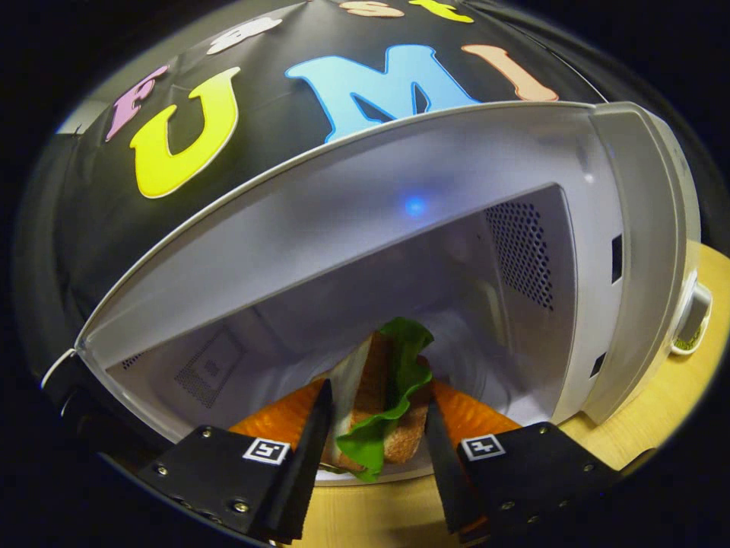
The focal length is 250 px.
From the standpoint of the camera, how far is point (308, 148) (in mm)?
343

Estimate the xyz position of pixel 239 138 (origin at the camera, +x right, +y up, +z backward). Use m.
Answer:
(-0.224, 0.273, -0.327)

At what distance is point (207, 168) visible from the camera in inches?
12.87

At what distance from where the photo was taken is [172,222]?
346mm

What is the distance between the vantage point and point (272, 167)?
345mm

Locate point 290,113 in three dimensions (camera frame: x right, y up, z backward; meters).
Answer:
(-0.132, 0.321, -0.326)

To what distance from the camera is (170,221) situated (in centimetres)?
34.5

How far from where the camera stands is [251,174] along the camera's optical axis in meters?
0.344

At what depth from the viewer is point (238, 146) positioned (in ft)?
1.083

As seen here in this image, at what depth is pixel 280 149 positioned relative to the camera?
1.116 ft

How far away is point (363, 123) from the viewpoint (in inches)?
13.36
